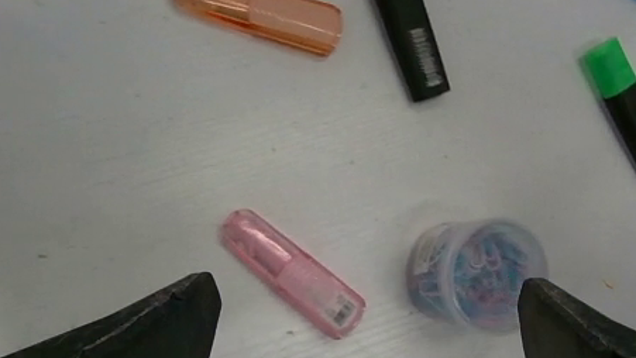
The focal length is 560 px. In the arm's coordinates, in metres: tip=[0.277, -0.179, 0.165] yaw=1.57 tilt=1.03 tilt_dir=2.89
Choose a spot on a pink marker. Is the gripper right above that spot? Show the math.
Pink marker: pixel (301, 281)
Where the gripper would land: (273, 283)
Error right in the image ≈ 0.013 m
Error up in the image ≈ 0.002 m
Image right, in the arm's axes = (cos(yaw), sin(yaw)) = (cos(1.57), sin(1.57)) = (0.001, 1.000)
Image up, in the arm's axes = (-sin(yaw), cos(yaw)) = (-1.000, 0.001)
Move = error right · image right + error up · image up = 0.013 · (0.001, 1.000) + 0.002 · (-1.000, 0.001) = (-0.002, 0.013) m
Goal = tip + move = (0.277, -0.179) + (-0.002, 0.013) = (0.275, -0.166) m
Length of the move = √((-0.002)² + 0.013²) = 0.013 m
Lined up (within 0.02 m)? 0.013 < 0.02, so yes
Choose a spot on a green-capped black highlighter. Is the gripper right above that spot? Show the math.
Green-capped black highlighter: pixel (608, 65)
Where the gripper would land: (273, 283)
Error right in the image ≈ 0.207 m
Error up in the image ≈ 0.138 m
Image right, in the arm's axes = (cos(yaw), sin(yaw)) = (cos(1.57), sin(1.57)) = (0.001, 1.000)
Image up, in the arm's axes = (-sin(yaw), cos(yaw)) = (-1.000, 0.001)
Move = error right · image right + error up · image up = 0.207 · (0.001, 1.000) + 0.138 · (-1.000, 0.001) = (-0.138, 0.207) m
Goal = tip + move = (0.277, -0.179) + (-0.138, 0.207) = (0.139, 0.028) m
Length of the move = √((-0.138)² + 0.207²) = 0.249 m
Lined up (within 0.02 m)? 0.249 ≥ 0.02, so no
